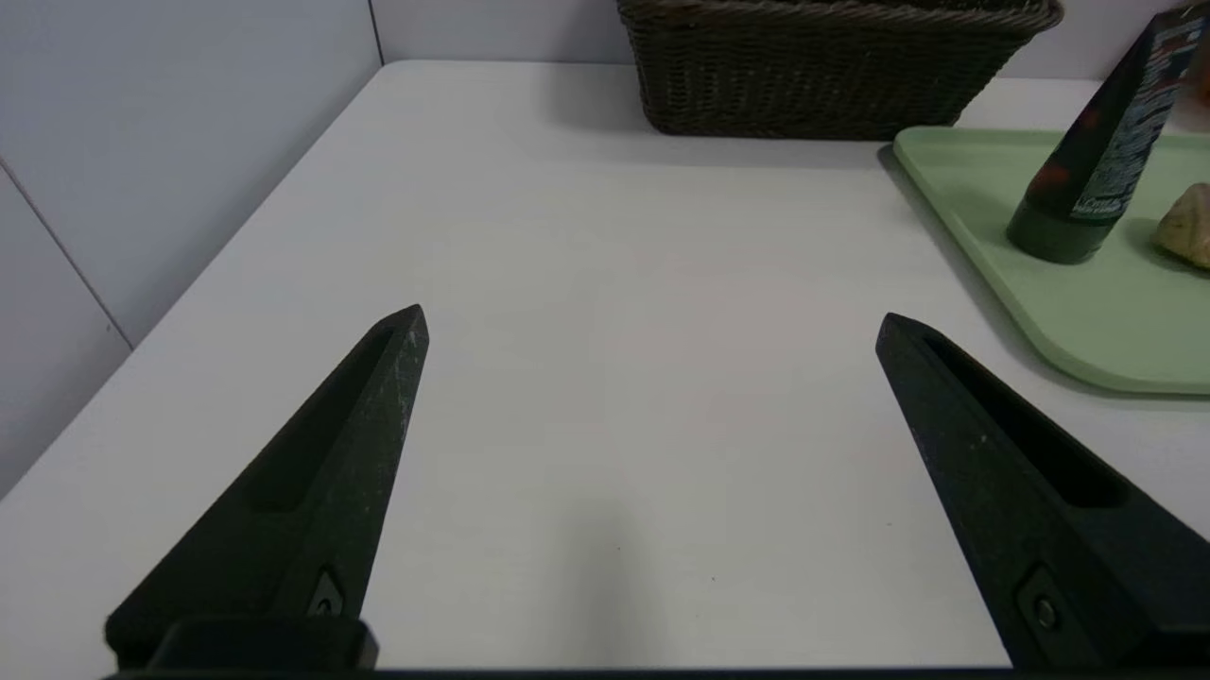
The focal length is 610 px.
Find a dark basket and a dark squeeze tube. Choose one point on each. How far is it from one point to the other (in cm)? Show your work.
Dark basket: pixel (817, 69), depth: about 41.3 cm
Dark squeeze tube: pixel (1085, 180), depth: about 30.9 cm
Difference in the image plane: about 14.5 cm
Depth difference = 41.3 - 30.9 = 10.4 cm
Total distance = sqrt(difference in the image plane^2 + depth difference^2) = sqrt(14.5^2 + 10.4^2) = 17.8 cm
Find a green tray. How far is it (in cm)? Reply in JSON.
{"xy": [1111, 314], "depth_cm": 30.8}
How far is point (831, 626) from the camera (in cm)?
19.3
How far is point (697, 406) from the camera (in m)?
0.261
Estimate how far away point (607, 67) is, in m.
0.576
